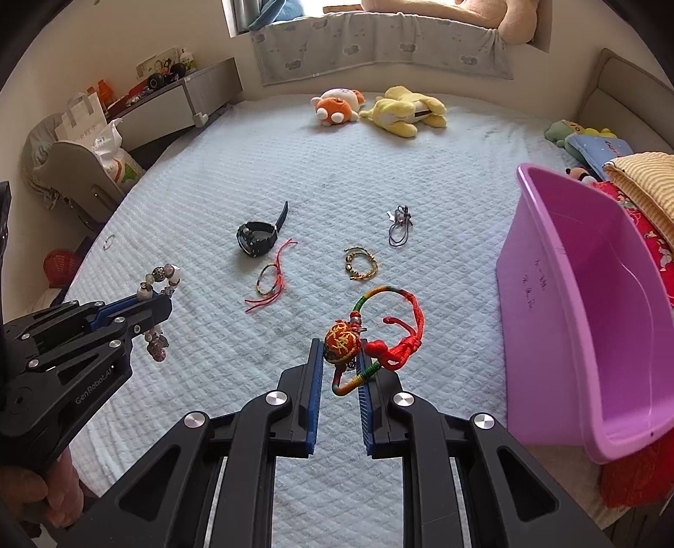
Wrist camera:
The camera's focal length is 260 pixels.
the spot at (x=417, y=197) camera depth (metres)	0.493
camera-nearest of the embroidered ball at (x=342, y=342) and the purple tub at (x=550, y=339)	embroidered ball
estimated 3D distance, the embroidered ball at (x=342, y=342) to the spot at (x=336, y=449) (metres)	0.225
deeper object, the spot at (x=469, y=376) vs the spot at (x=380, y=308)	spot at (x=380, y=308)
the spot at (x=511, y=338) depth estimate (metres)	0.284
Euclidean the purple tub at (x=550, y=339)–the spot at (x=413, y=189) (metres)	0.404
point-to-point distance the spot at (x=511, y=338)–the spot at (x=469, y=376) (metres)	0.076
